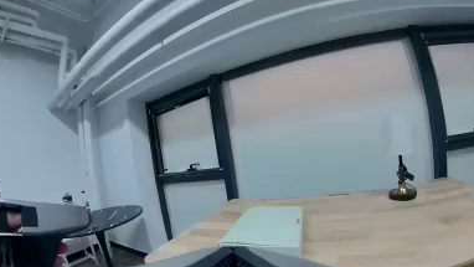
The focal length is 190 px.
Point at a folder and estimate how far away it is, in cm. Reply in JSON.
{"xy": [264, 226], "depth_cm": 60.5}
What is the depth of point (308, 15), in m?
0.970
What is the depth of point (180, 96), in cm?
173.1
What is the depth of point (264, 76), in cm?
144.3
